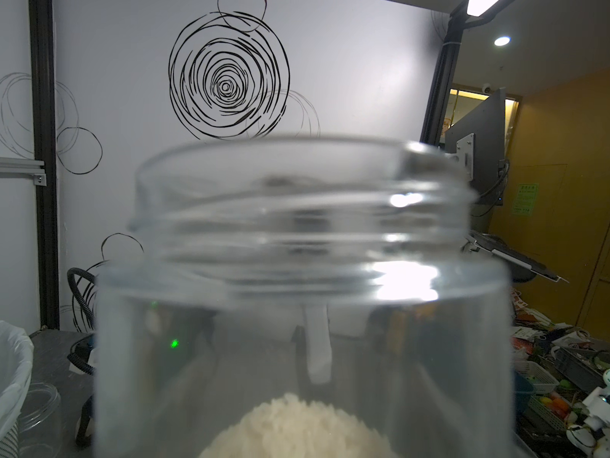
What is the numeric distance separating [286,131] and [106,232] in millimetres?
573

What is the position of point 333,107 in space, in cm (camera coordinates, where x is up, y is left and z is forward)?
(30.9, -7.6, 70.0)

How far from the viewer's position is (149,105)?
0.67 metres

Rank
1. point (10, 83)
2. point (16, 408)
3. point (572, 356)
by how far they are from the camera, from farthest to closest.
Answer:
point (572, 356)
point (10, 83)
point (16, 408)

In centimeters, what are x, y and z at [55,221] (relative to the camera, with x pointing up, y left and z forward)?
(1.9, 68.9, 68.4)

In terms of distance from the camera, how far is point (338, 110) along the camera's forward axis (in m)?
0.70

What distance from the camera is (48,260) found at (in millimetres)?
683

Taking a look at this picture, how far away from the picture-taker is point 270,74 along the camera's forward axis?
674mm

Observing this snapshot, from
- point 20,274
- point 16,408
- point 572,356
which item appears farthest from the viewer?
point 572,356

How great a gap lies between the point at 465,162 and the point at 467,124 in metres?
0.09

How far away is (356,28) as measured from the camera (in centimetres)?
67.3

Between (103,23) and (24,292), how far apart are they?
26.73 inches

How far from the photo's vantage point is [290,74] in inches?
26.71

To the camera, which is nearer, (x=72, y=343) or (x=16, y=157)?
(x=16, y=157)

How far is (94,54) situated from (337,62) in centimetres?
62.1

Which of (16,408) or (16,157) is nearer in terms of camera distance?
(16,408)

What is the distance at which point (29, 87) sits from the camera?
607mm

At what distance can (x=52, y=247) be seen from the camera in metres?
0.69

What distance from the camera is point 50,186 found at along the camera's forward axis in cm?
66.2

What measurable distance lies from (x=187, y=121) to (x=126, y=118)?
161mm

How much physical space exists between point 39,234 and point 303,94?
79.2cm

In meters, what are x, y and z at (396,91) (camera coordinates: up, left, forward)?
(0.349, -0.249, 0.704)
